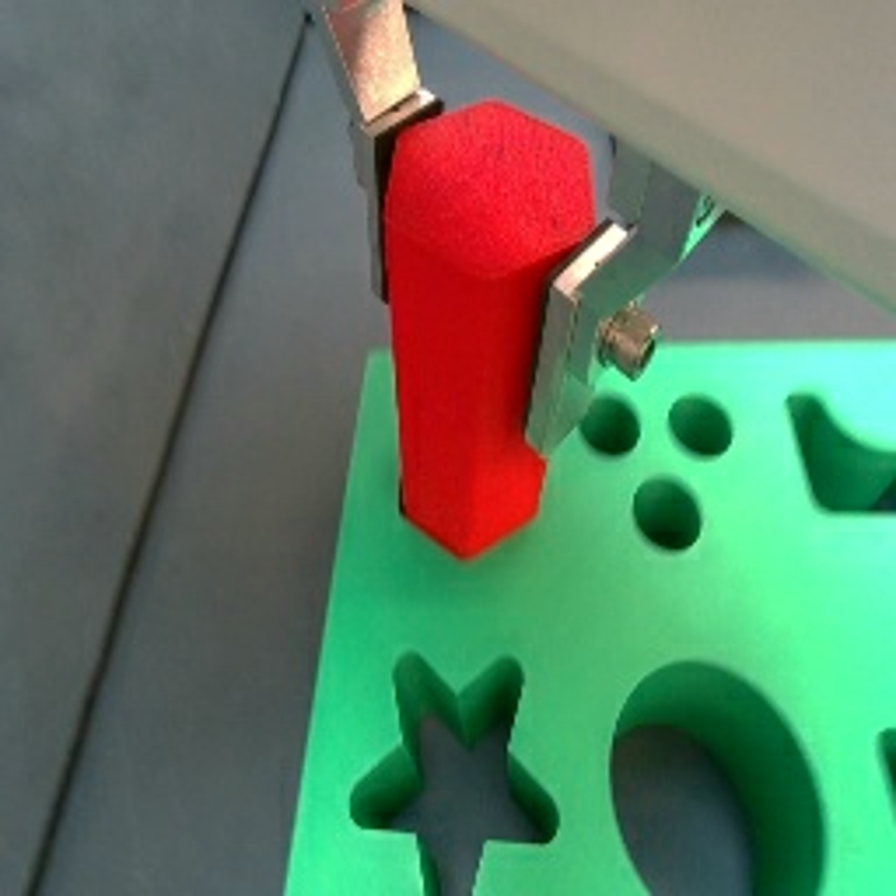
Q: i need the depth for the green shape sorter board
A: 17.1 cm
